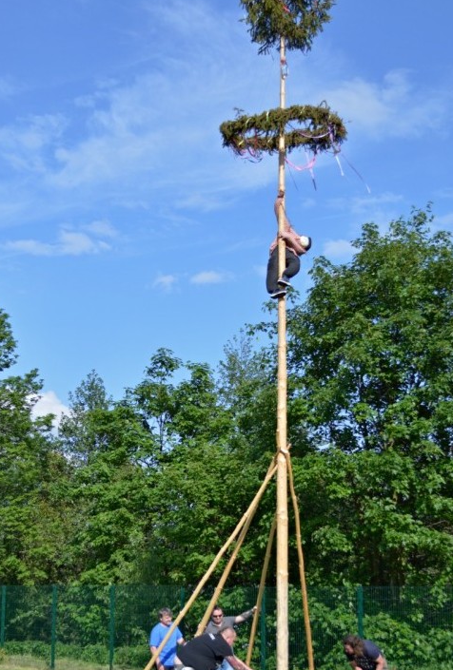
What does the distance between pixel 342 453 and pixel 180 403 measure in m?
14.1

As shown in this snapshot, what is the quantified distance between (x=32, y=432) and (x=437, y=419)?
21674 mm

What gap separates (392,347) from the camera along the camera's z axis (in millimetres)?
20035

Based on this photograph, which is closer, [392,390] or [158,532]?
[392,390]

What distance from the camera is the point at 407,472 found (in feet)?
61.7

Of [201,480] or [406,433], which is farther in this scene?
[201,480]

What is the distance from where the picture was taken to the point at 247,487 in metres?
22.1

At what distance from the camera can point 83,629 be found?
21472mm

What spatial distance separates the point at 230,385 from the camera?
4485 centimetres

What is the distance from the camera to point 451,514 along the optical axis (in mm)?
18850

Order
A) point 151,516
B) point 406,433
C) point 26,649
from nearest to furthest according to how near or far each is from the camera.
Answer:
point 406,433
point 26,649
point 151,516

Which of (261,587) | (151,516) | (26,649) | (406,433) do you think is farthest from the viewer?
(151,516)

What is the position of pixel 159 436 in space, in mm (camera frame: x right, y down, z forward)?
(-2531, 3846, 33118)

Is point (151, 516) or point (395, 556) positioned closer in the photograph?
point (395, 556)

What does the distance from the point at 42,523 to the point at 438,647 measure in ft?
72.3

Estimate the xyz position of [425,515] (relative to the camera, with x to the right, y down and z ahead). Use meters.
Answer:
(4.39, 3.99, 19.48)

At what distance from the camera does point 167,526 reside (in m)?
25.1

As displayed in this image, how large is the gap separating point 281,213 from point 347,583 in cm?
781

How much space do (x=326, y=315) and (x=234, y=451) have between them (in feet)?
17.4

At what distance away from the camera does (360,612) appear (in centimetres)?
1653

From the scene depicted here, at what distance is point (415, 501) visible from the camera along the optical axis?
19005 millimetres

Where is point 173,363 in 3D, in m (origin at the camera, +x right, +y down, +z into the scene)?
(-2.01, 1.09, 33.47)

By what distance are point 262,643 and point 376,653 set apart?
4.94 metres
